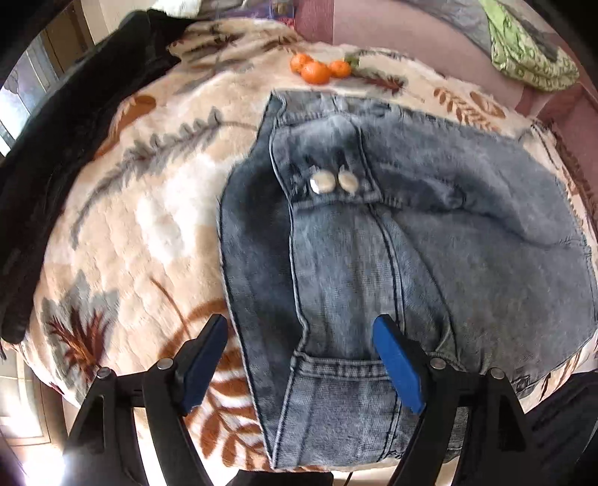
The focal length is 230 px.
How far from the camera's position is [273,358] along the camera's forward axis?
0.391 feet

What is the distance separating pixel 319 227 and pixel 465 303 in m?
0.116

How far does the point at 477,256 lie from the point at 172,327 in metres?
0.233

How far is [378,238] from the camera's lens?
0.442 feet

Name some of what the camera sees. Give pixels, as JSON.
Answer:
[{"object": "black garment", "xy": [67, 150]}, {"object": "green patterned cloth", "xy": [531, 56]}]

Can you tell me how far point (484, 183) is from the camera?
134 mm

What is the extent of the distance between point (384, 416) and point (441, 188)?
0.516ft

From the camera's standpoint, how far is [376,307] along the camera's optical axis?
12.1 centimetres

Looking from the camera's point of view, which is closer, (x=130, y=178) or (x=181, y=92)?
(x=130, y=178)

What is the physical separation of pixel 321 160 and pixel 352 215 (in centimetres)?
4.2

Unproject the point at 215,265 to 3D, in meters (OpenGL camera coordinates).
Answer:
(-0.054, -0.005, -0.143)

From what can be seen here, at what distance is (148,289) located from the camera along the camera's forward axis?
13.6cm

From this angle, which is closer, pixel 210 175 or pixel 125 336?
pixel 125 336

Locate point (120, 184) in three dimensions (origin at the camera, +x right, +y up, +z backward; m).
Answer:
(-0.176, 0.073, -0.170)

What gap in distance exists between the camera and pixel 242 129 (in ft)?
0.638

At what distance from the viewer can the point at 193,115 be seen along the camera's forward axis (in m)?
0.198

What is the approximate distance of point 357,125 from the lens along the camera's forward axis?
0.451 feet

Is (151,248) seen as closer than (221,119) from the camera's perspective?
Yes
